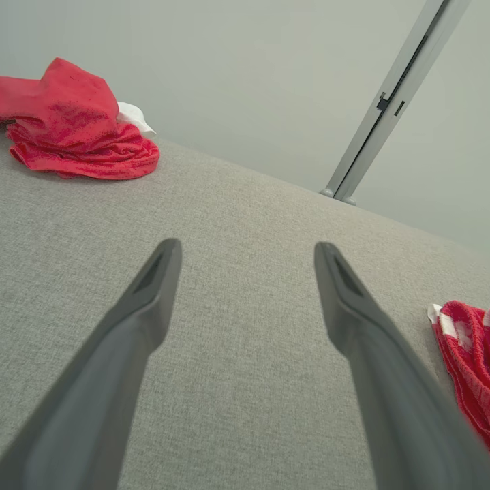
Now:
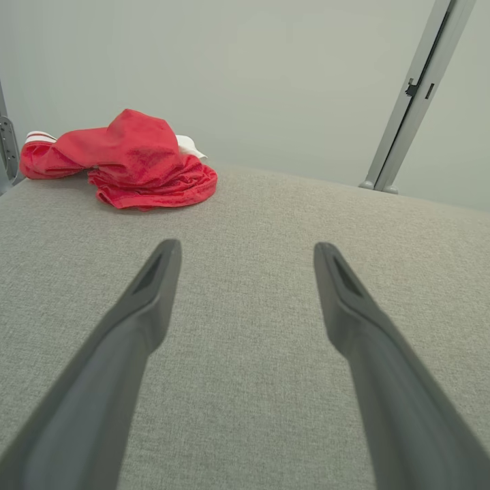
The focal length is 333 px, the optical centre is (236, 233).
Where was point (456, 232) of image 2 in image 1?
[401, 249]
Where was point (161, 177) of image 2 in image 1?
[88, 142]
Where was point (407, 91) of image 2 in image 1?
[378, 105]
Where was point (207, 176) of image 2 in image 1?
[147, 151]
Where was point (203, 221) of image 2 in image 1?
[131, 199]
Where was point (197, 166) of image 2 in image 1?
[137, 138]
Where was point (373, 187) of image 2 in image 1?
[333, 195]
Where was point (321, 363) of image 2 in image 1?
[225, 373]
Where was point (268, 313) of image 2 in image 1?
[179, 310]
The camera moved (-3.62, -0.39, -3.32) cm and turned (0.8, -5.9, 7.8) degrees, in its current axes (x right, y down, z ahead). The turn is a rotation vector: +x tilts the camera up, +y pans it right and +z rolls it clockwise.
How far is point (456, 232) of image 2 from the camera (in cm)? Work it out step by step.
Same point in image 1: (401, 249)
Lens distortion: small
Without the rotation = (401, 249) rotated by (-0.8, 5.9, -7.8) degrees = (447, 228)
Parallax in x = 447 - 456 = -9 px, too small to triangulate
Estimated depth ≈ 44.5 cm
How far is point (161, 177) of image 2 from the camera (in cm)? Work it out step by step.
Same point in image 1: (88, 142)
Lens distortion: small
Without the rotation = (88, 142) rotated by (-0.8, 5.9, -7.8) degrees = (118, 168)
Parallax in x = 118 - 161 = -43 px
Pixels from centre = 118 - 236 = -118 px
Depth = (focal length × move right - pixels from centre × move ahead) / parallax = (333 × (-3.62) - (-118) × (-3.32)) / (-43) = (-1205.46 - 391.76) / (-43) = -1597.22 / (-43) = 37.1 cm
